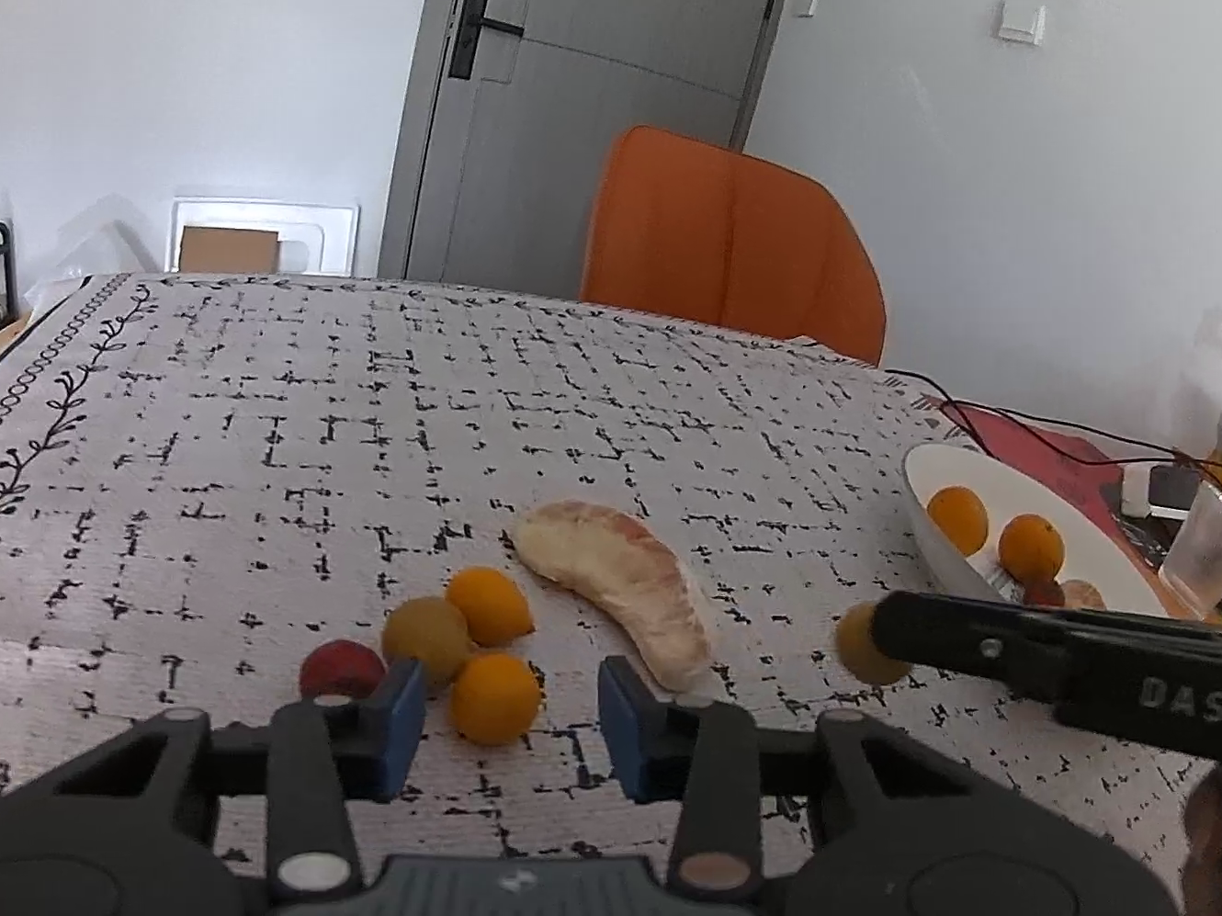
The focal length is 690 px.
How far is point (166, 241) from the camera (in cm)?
143.7
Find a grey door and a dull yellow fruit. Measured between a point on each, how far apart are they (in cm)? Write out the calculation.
Grey door: at (613, 70), depth ≈ 143.5 cm
Dull yellow fruit: at (424, 635), depth ≈ 18.8 cm
Gap in the image plane ≈ 116.0 cm
Depth gap = 143.5 - 18.8 = 124.7 cm
Straight-line distance = √(gap in the image plane² + depth gap²) = √(116.0² + 124.7²) = 170.3 cm
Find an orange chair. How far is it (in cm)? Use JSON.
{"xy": [735, 244], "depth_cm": 81.7}
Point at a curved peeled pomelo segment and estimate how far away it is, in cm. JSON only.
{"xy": [627, 590], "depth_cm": 23.4}
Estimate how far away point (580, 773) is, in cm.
18.3
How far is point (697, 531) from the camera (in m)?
0.292
